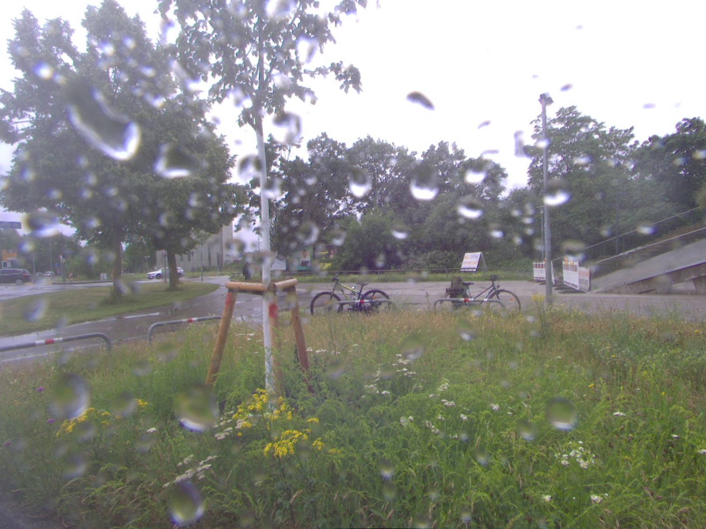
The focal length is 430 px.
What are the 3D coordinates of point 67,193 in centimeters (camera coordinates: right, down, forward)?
(-963, -231, 1538)

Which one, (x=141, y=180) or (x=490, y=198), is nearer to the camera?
(x=141, y=180)

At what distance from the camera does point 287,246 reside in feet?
160

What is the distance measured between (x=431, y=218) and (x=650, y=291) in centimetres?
2957

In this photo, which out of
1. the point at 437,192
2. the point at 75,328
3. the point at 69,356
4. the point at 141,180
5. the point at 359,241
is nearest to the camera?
the point at 69,356

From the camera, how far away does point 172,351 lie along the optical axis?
21.0ft

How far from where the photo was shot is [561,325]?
6.52m

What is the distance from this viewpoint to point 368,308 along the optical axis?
30.5ft

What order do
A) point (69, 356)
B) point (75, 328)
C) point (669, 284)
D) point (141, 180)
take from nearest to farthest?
point (69, 356) < point (75, 328) < point (669, 284) < point (141, 180)

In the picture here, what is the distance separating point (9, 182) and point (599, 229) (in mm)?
39394

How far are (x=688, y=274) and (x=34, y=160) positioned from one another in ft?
69.6

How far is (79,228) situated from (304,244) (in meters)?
32.7

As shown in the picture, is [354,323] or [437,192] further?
[437,192]

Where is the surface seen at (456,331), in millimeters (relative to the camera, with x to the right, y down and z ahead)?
(1580, 988, 6516)

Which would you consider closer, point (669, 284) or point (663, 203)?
point (669, 284)

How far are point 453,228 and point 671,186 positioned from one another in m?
18.0

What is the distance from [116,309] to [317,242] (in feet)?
124

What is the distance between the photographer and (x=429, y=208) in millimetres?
46989

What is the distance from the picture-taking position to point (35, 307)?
16515mm

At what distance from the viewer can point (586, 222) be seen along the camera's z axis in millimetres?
35830

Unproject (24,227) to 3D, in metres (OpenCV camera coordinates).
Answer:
(-9.94, -1.08, 13.86)

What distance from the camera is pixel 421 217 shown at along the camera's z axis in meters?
47.2

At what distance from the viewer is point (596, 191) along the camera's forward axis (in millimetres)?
37433
